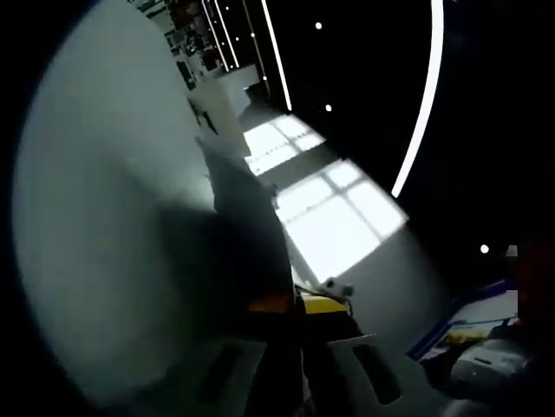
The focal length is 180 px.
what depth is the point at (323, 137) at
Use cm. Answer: It's about 390.3 centimetres away.
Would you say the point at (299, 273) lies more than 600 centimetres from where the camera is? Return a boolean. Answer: false
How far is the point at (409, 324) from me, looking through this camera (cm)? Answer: It's 169.1 centimetres away.
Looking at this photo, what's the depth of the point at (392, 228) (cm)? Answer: The depth is 252.1 centimetres.
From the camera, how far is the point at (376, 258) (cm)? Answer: Looks like 230.2 centimetres.
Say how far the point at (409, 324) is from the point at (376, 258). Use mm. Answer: 1108 millimetres or so.
